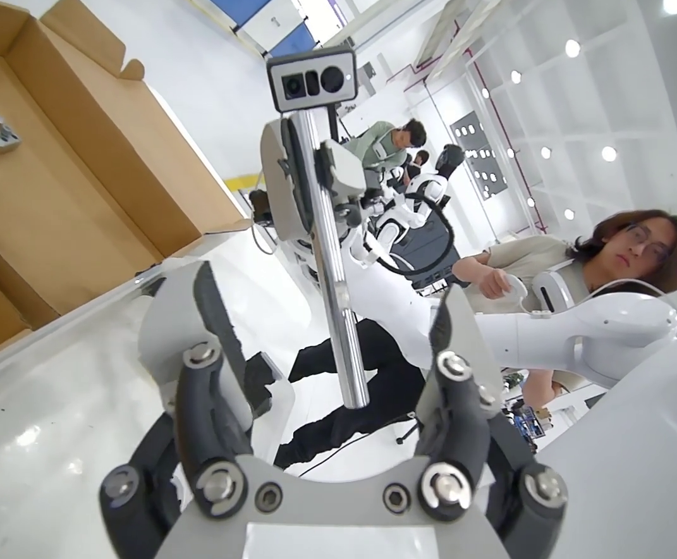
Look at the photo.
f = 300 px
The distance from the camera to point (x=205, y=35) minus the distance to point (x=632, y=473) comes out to 2962 millimetres.
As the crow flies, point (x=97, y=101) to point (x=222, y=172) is 1911 millimetres.
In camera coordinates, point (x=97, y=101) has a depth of 331 millimetres.
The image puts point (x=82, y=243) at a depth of 303 millimetres.
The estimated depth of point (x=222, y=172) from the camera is 2088 millimetres.
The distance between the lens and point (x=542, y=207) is 6397 millimetres.
